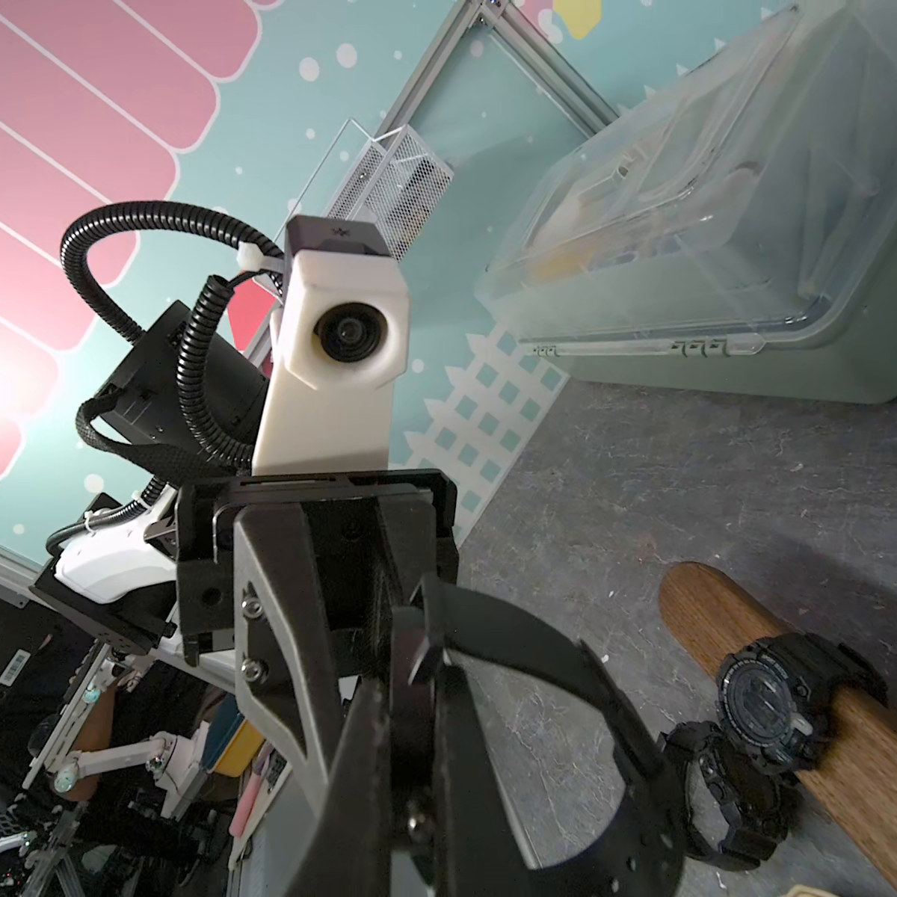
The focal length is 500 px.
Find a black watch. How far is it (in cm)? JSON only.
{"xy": [779, 680], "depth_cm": 25.0}
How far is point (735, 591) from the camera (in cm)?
31.1
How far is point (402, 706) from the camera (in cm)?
9.1
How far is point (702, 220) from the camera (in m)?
0.324
